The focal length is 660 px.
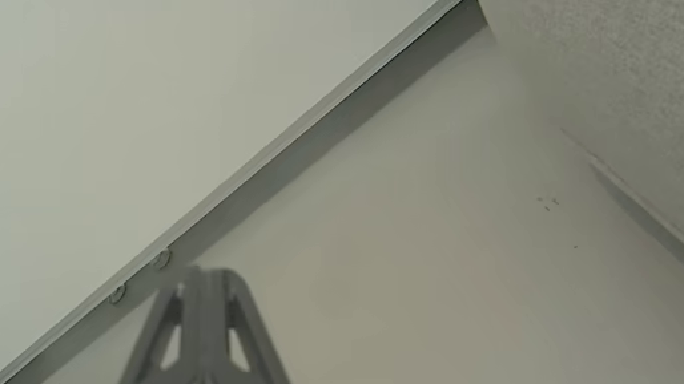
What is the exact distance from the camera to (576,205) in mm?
654

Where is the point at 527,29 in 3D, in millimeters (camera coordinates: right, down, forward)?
(104, -92, 429)

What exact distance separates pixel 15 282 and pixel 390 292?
519mm

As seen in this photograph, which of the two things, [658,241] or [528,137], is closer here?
[658,241]

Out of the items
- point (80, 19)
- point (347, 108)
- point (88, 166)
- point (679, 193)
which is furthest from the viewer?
point (347, 108)

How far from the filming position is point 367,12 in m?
0.798

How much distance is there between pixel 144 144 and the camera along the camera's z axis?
790 mm

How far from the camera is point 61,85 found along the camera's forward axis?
2.348 ft

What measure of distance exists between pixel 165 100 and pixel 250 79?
0.340 feet

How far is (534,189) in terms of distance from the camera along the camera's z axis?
2.256 ft

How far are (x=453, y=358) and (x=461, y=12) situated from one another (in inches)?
18.80

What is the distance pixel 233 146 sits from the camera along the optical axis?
83.4 cm

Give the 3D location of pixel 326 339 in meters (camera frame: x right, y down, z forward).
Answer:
(-0.015, 0.161, 0.719)

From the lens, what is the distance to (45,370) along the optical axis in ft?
3.248

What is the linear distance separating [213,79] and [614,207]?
0.432m

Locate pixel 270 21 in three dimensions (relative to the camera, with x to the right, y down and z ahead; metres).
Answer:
(-0.081, -0.190, 0.762)

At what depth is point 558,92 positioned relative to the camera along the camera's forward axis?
17.72 inches

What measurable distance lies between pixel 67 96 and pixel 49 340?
1.341ft

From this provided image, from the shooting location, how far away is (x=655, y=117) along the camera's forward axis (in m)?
0.342

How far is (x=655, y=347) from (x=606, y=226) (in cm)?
12.1

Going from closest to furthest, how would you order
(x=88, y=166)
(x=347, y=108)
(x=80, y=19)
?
(x=80, y=19) → (x=88, y=166) → (x=347, y=108)

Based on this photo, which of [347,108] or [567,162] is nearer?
[567,162]

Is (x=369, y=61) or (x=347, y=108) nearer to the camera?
(x=369, y=61)
